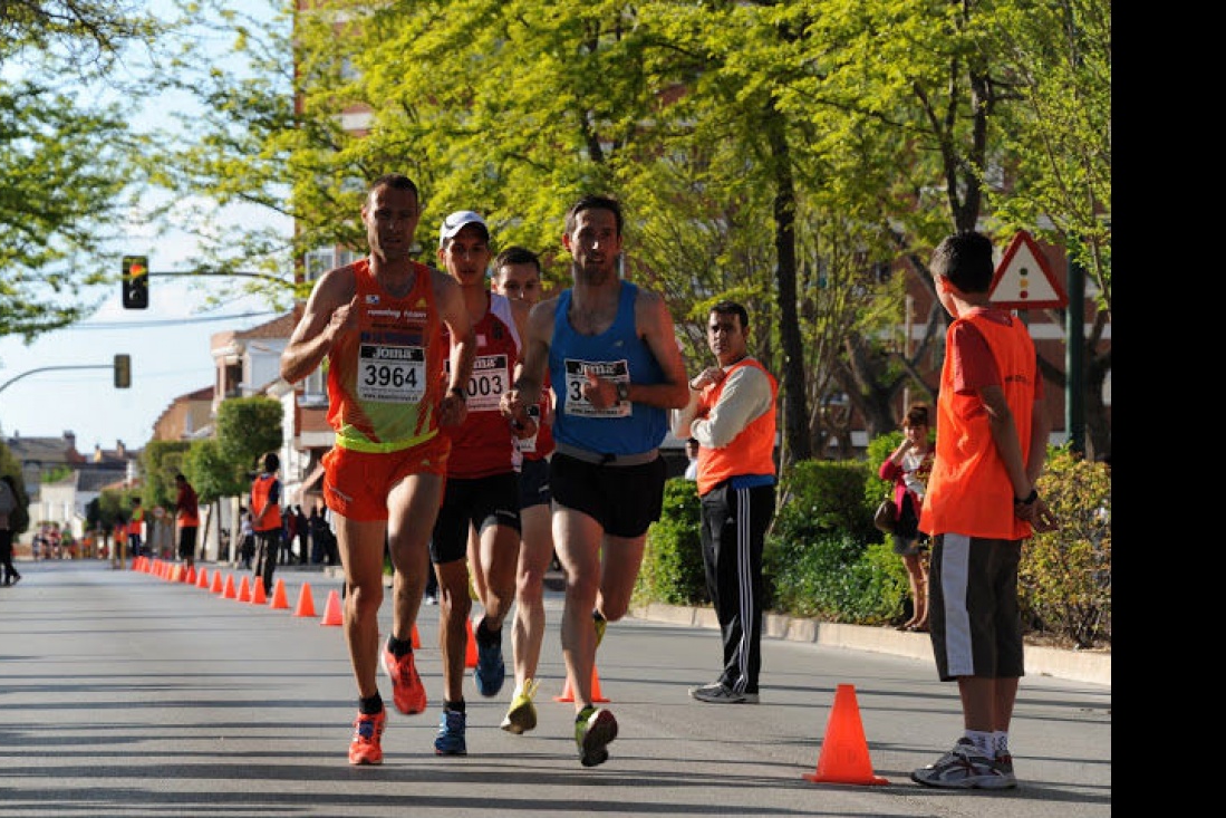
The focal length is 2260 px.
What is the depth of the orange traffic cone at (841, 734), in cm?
788.3
